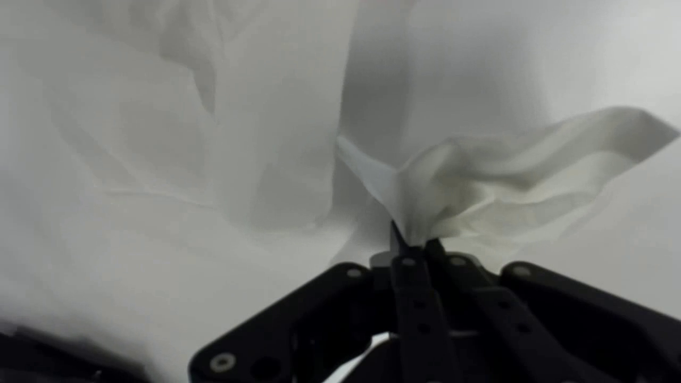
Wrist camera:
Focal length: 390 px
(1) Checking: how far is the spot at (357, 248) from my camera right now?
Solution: It's roughly 18.6 cm from the lens.
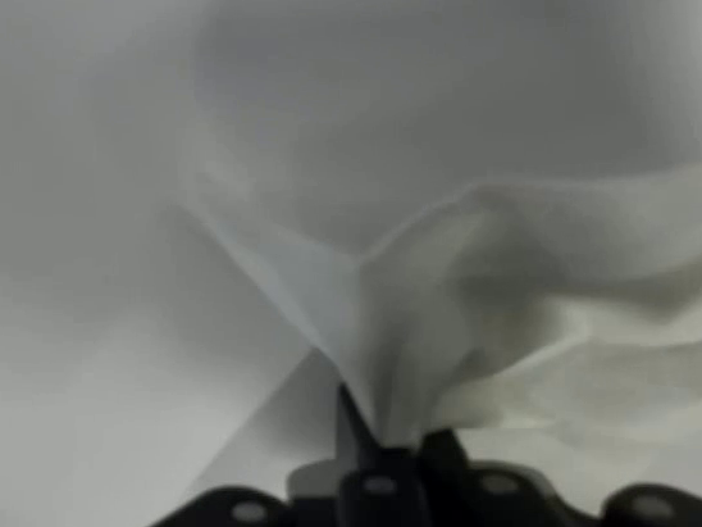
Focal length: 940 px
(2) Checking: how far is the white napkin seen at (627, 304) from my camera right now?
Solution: It's roughly 15.7 cm from the lens.
